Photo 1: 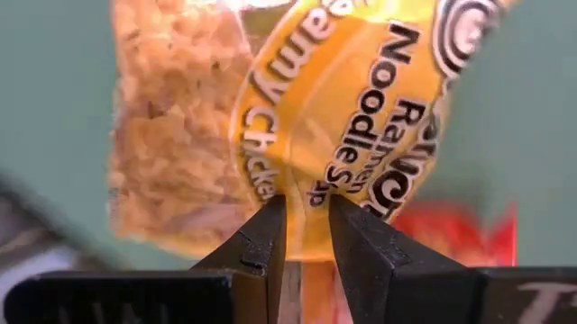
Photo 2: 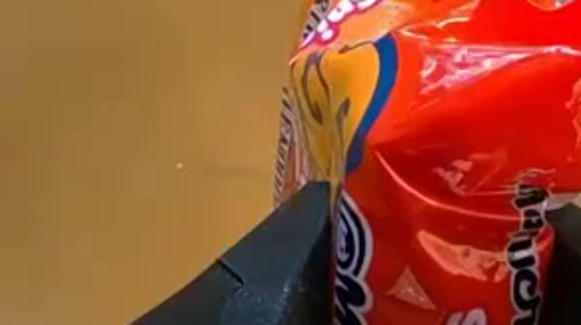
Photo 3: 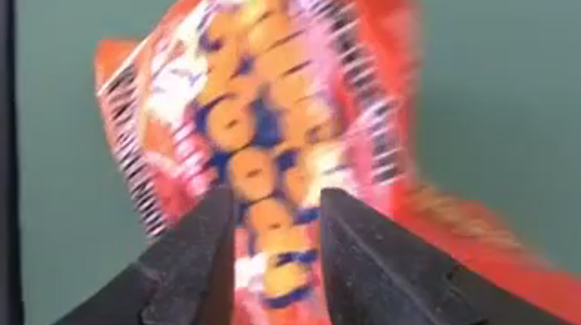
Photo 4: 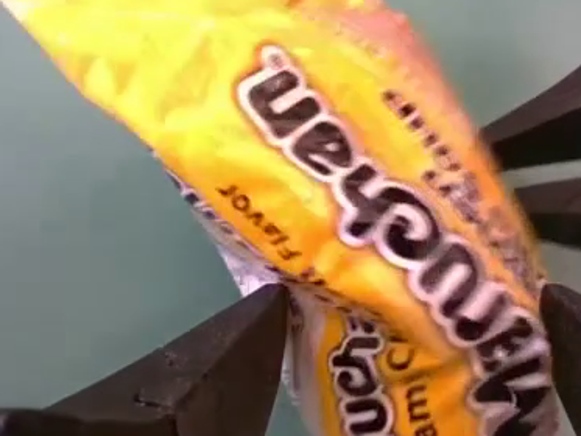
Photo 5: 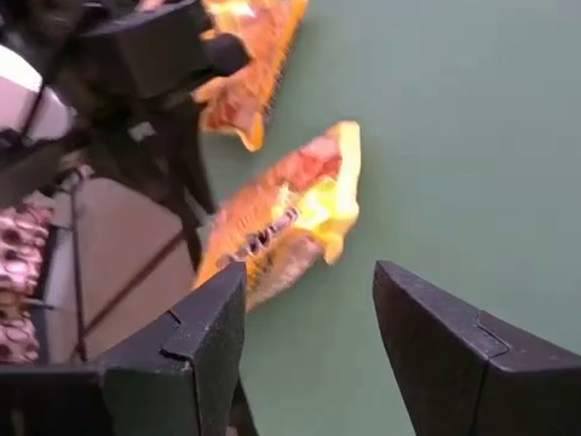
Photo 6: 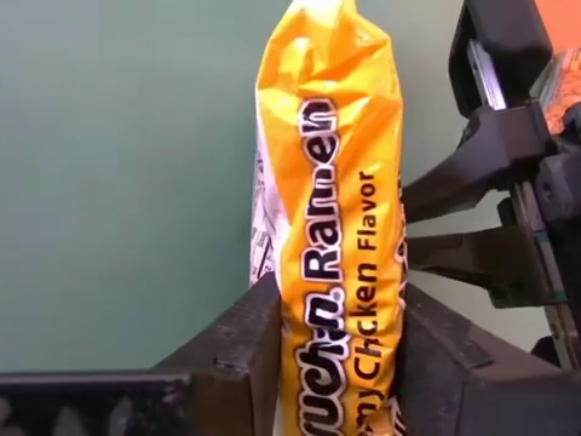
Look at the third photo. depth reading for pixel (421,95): 19.6 centimeters
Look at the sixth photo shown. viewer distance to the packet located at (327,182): 7.9 centimeters
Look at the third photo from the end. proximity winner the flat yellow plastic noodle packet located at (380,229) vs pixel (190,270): The flat yellow plastic noodle packet located at (380,229)
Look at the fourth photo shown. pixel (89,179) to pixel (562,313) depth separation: 4.5 centimeters
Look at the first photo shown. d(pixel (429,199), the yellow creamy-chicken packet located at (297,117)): 8.4 centimeters
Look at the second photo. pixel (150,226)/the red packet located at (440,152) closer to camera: The red packet located at (440,152)
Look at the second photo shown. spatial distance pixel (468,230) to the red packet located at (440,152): 1.0 centimeters
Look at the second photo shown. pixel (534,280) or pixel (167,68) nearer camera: Pixel (534,280)
